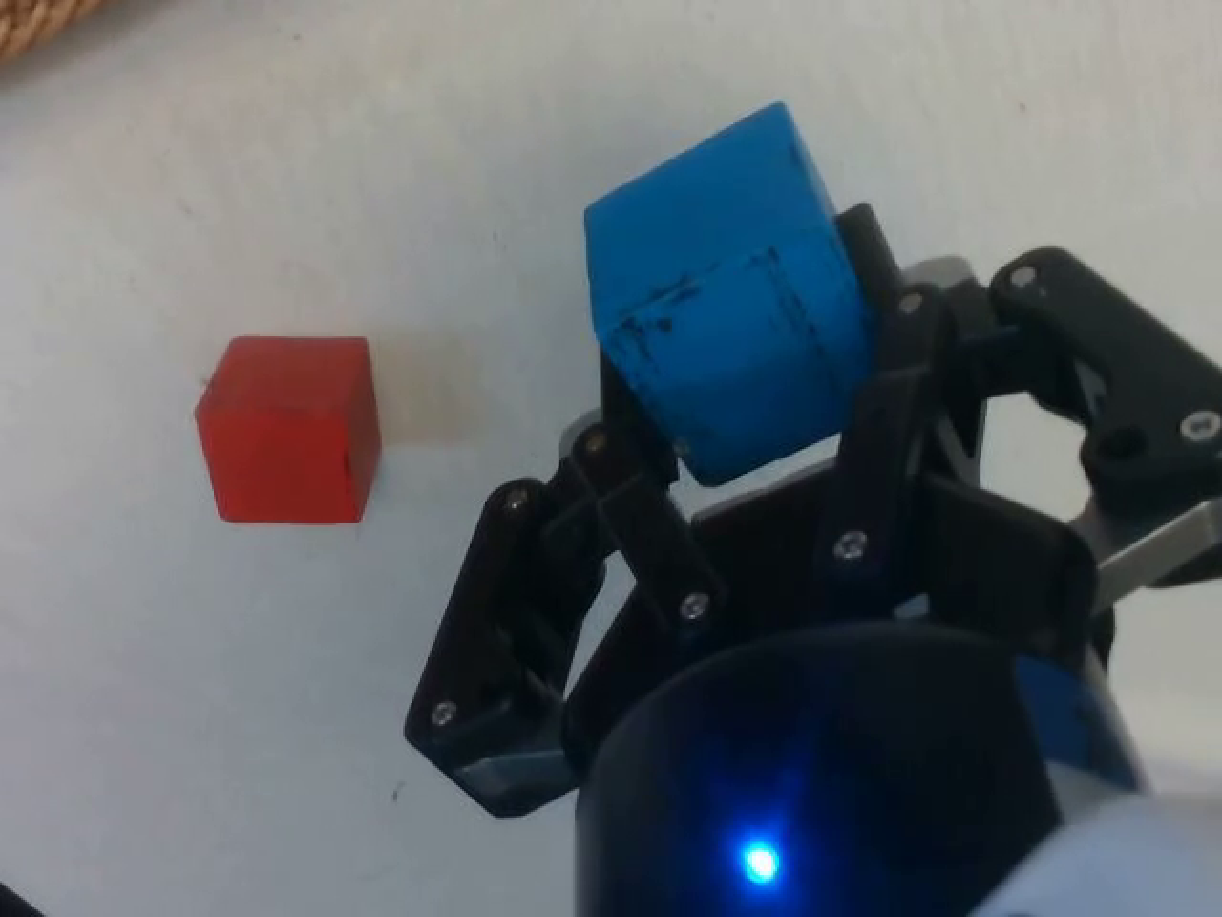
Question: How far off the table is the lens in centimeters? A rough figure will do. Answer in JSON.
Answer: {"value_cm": 36}

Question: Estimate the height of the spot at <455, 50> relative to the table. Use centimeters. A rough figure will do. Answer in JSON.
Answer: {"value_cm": 0}

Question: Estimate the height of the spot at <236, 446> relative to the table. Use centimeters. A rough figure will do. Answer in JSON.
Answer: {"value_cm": 5}

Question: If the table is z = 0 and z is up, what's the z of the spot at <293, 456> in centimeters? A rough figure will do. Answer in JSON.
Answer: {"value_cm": 5}

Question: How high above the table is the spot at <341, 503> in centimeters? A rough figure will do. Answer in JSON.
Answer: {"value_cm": 5}

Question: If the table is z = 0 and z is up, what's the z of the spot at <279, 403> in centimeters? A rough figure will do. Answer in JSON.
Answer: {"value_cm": 4}

